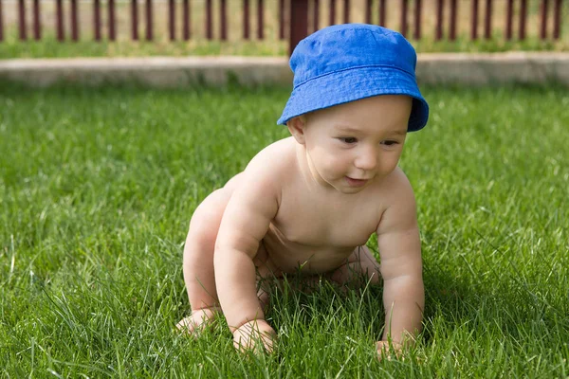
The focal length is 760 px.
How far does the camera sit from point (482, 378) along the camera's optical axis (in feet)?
5.53

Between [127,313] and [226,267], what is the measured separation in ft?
1.11

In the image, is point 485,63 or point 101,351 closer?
point 101,351

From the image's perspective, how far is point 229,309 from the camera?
1940mm

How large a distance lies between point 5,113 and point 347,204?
383 cm

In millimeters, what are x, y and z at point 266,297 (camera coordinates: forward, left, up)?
(2182, 50, -312)

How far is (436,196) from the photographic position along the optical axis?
3141mm

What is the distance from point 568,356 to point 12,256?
5.89 ft

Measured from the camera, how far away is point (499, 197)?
321 cm

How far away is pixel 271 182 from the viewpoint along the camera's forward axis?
1950mm

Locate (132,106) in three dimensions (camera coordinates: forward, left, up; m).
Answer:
(5.39, 1.08, 0.59)

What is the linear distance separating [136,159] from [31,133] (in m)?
1.03

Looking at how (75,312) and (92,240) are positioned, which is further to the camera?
(92,240)

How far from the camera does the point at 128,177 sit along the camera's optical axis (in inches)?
136

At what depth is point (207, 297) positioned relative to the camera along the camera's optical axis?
6.99 feet

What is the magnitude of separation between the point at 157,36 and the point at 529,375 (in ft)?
30.0

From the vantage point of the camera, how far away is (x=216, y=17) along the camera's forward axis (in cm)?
1312

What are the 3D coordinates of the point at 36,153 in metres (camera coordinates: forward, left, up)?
(3.92, 1.28, 0.19)

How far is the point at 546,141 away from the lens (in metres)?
4.24

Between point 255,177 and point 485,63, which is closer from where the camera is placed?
point 255,177

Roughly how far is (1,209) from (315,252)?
62.3 inches

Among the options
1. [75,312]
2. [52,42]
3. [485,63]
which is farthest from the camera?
[52,42]

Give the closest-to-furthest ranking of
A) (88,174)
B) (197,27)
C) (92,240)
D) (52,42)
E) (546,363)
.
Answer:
(546,363) → (92,240) → (88,174) → (52,42) → (197,27)
